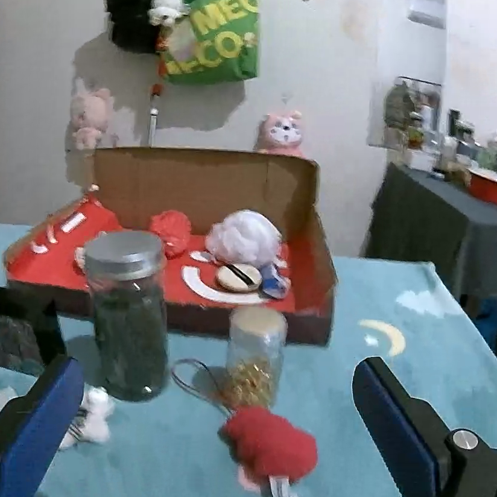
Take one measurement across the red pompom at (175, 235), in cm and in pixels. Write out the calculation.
Real size: about 6.1 cm
Opposite edges: (161, 213), (185, 250)
Size in the image = sqrt((185 - 161)^2 + (250 - 213)^2) = 44 px
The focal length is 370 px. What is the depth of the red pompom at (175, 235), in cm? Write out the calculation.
Depth = focal length * real size / size in the image = 370 * 6.1 / 44 = 51.3 cm
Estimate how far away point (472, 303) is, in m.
0.804
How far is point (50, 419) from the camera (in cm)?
8.5
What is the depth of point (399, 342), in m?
0.355
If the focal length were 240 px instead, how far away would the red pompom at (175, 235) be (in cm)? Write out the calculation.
Depth = focal length * real size / size in the image = 240 * 6.1 / 44 = 33.3 cm
